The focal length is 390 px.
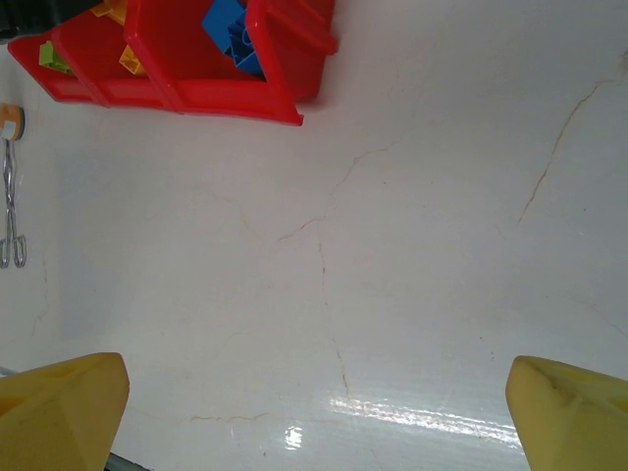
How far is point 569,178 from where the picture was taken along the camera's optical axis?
0.183 m

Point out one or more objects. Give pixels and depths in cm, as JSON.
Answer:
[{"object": "tray", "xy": [226, 98], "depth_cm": 26.4}]

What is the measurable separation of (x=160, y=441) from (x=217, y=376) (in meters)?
0.116

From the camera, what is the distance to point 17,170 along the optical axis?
594mm

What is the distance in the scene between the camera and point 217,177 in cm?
32.6

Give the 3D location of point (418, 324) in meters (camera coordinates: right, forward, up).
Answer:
(0.062, 0.225, -0.052)

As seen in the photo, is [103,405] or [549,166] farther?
[549,166]

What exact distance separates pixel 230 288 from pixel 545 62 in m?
0.257

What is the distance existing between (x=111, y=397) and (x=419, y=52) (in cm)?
22.8

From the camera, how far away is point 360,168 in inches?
9.75

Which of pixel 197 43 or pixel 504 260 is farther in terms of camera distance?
pixel 197 43

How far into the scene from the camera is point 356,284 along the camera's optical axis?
24.8 centimetres

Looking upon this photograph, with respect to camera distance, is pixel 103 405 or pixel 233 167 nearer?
pixel 103 405

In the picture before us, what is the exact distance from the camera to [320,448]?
26.4 cm

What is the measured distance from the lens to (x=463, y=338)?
210 millimetres

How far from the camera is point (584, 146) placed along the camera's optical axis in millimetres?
179

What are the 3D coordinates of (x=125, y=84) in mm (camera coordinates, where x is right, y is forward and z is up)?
(-158, 324, 128)

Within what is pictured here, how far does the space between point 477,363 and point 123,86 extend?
341 mm
